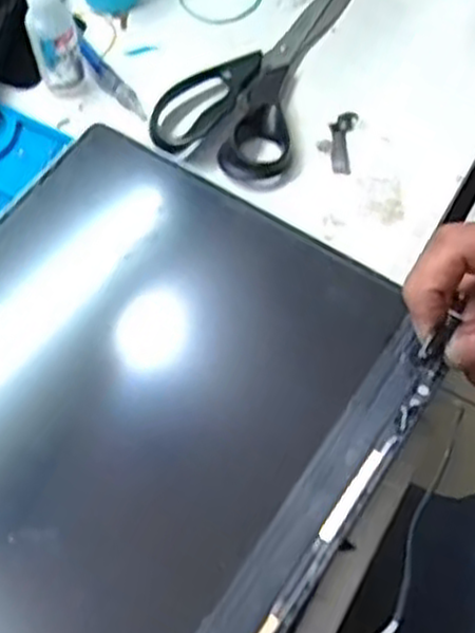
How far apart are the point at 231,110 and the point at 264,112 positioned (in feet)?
0.070

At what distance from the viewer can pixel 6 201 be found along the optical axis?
17.07 inches

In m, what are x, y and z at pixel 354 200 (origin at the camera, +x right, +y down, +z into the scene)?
(0.062, -0.062, 0.434)

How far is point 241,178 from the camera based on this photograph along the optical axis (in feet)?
1.425

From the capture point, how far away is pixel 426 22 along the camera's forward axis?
0.502 m

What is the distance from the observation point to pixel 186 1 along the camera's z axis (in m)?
0.513

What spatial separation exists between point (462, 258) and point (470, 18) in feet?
0.772

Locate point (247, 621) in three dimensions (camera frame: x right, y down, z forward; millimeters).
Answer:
(4, 119, 323)

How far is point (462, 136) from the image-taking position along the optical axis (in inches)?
17.74

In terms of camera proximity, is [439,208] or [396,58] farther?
[396,58]

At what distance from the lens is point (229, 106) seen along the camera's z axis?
1.517ft

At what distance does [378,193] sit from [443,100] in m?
0.077

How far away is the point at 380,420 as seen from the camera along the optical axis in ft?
1.194

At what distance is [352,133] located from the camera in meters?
0.452

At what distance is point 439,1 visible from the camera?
511 mm

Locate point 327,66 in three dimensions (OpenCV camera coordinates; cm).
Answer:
(5.4, -15.0, 48.5)

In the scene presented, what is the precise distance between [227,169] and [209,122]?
38 mm

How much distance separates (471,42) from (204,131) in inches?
6.88
